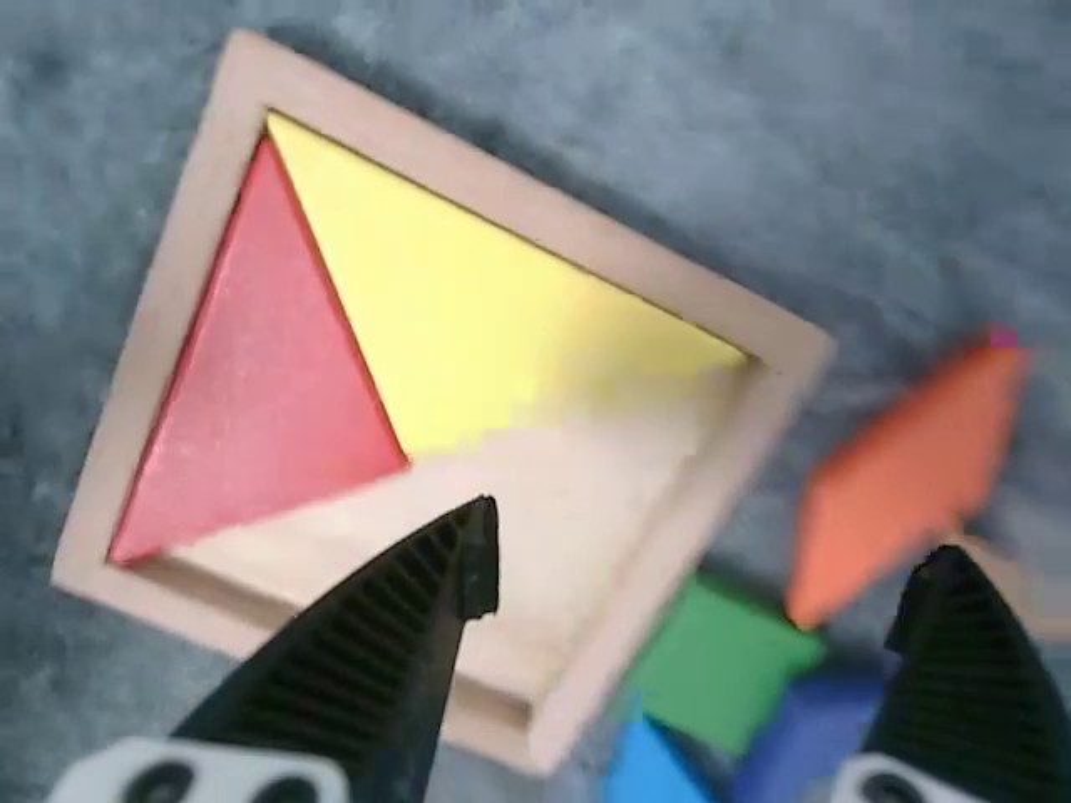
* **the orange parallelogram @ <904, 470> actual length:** 2.4 in
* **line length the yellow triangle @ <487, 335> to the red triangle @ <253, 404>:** 2.0 in
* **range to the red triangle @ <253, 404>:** 6.0 in
